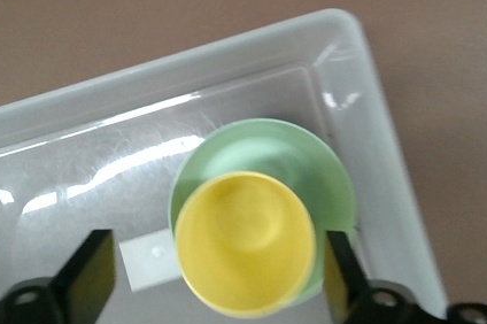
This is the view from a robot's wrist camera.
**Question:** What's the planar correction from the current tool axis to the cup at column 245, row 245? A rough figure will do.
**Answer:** Right 0.01 metres, down 0.05 metres.

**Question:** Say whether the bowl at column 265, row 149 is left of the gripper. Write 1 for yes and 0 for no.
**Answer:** 0

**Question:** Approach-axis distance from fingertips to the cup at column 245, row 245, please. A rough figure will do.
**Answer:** Roughly 0.13 metres.

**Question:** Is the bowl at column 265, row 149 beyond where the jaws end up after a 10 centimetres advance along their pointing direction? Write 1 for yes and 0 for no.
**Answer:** 1

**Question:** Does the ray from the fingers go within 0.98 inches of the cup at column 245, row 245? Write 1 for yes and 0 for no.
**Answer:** 0

